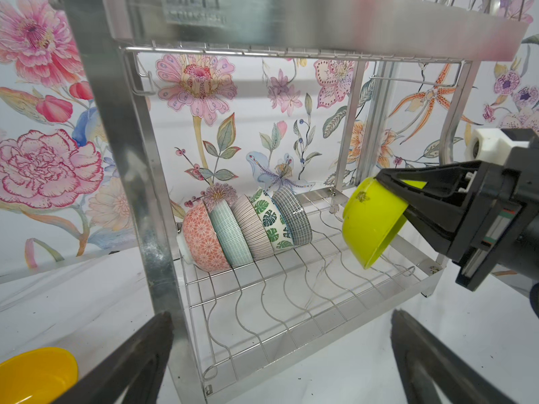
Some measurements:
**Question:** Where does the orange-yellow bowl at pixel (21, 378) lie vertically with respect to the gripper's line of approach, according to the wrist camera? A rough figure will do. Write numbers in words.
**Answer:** One hundred eighty-three millimetres down.

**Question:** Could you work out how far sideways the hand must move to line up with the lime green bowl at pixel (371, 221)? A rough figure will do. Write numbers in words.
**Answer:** Eighty-six millimetres right.

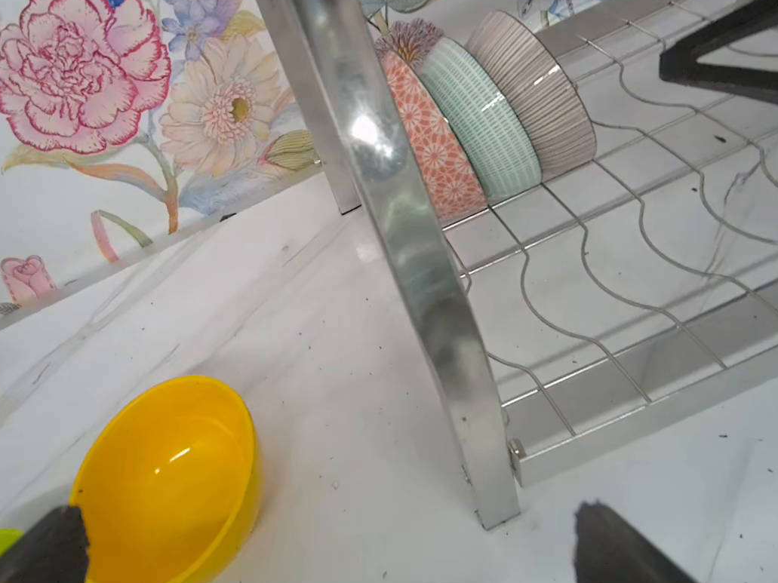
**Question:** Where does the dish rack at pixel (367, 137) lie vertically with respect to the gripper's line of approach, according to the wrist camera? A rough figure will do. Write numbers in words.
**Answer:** Forty-seven millimetres up.

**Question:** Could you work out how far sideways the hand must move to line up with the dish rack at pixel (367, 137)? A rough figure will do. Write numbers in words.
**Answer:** Thirteen millimetres right.

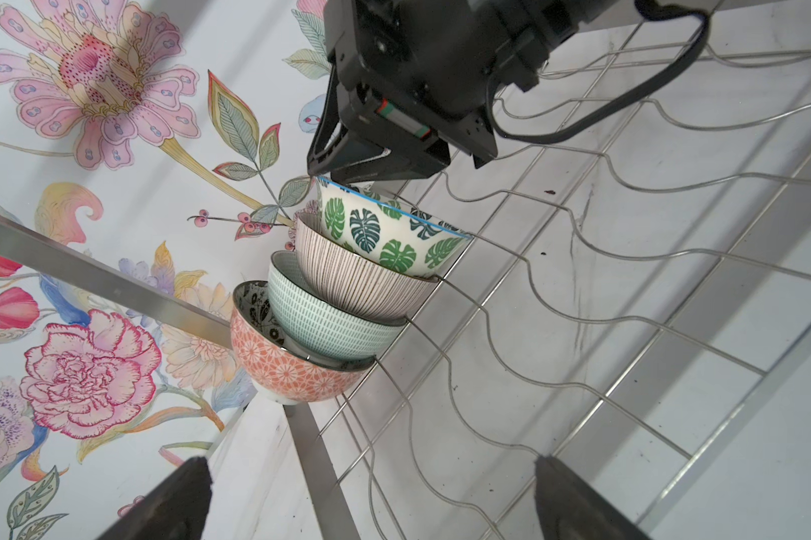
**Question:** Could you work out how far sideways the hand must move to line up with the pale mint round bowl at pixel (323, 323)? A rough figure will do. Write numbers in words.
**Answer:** Twenty-eight millimetres left.

